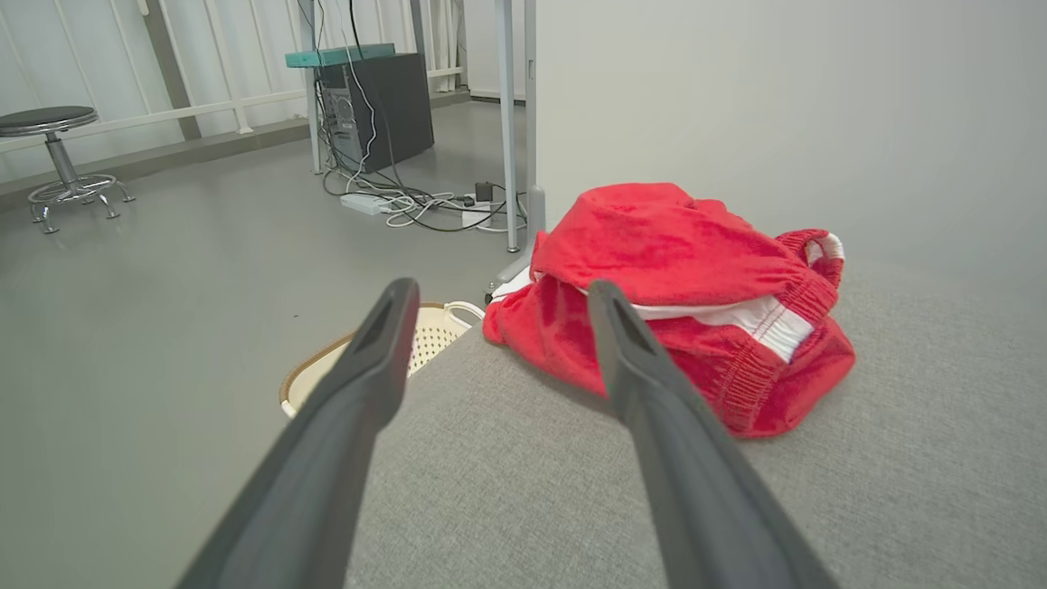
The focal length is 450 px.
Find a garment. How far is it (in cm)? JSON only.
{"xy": [681, 293], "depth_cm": 22.0}
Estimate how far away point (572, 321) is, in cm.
27.8
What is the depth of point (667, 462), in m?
0.063
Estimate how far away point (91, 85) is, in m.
2.015
